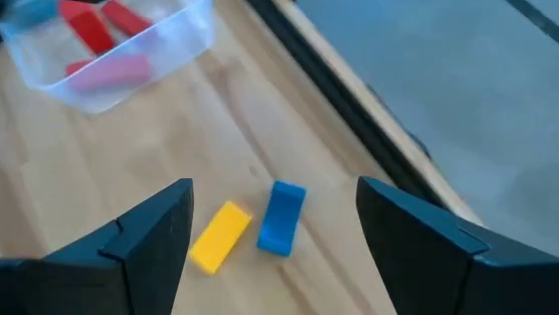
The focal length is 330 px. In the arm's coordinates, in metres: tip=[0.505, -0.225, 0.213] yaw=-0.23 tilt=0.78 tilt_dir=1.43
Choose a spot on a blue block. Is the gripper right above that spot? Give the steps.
Blue block: at (281, 218)
Going straight down, the gripper lands at: (278, 244)
Error right in the image ≈ 0.004 m
Error up in the image ≈ 0.024 m
Image right, in the arm's axes = (cos(yaw), sin(yaw)) = (cos(-0.23), sin(-0.23)) = (0.974, -0.228)
Image up, in the arm's axes = (-sin(yaw), cos(yaw)) = (0.228, 0.974)
Move = error right × image right + error up × image up = 0.004 × (0.974, -0.228) + 0.024 × (0.228, 0.974) = (0.009, 0.022) m
Target = tip + move = (0.505, -0.225) + (0.009, 0.022) = (0.514, -0.203) m
Length of the move = √(0.009² + 0.022²) = 0.024 m
Lined up (within 0.02 m)? 0.024 ≥ 0.02, so no
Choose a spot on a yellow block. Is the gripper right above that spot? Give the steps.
Yellow block: at (219, 238)
Going straight down, the gripper lands at: (278, 244)
Error right in the image ≈ -0.053 m
Error up in the image ≈ 0.007 m
Image right, in the arm's axes = (cos(yaw), sin(yaw)) = (cos(-0.23), sin(-0.23)) = (0.974, -0.228)
Image up, in the arm's axes = (-sin(yaw), cos(yaw)) = (0.228, 0.974)
Move = error right × image right + error up × image up = -0.053 × (0.974, -0.228) + 0.007 × (0.228, 0.974) = (-0.050, 0.019) m
Target = tip + move = (0.505, -0.225) + (-0.050, 0.019) = (0.455, -0.206) m
Length of the move = √((-0.050)² + 0.019²) = 0.053 m
Lined up (within 0.02 m)? 0.053 ≥ 0.02, so no
